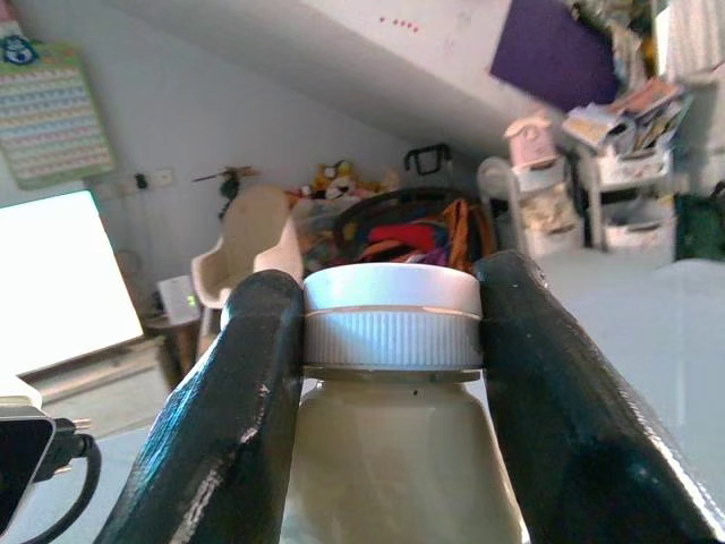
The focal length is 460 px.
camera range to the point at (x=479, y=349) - 0.09 m
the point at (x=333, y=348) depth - 0.08 m
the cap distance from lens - 0.08 m
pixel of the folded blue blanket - can't see any folded blue blanket
